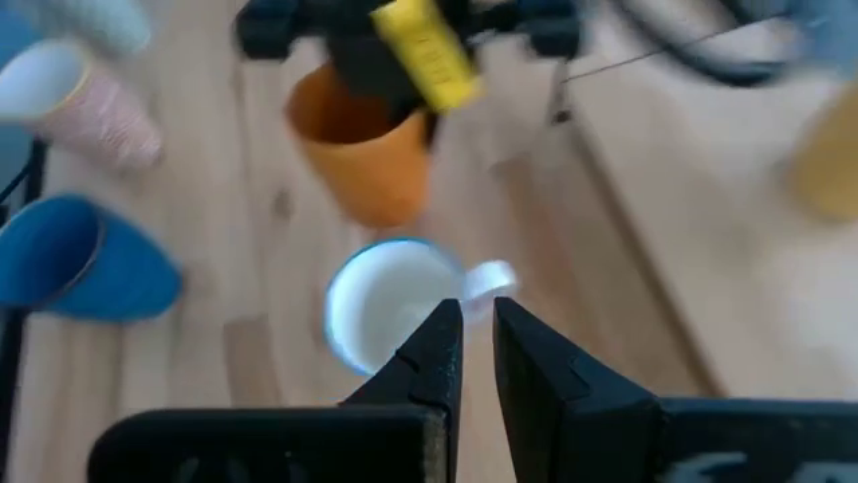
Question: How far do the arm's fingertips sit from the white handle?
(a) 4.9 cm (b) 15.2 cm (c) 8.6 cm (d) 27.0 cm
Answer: (b)

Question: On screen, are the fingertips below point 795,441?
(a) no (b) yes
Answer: (a)

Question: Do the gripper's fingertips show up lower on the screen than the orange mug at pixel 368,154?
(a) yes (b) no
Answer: (a)

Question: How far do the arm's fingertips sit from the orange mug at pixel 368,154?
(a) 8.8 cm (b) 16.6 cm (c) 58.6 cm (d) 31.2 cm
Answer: (b)

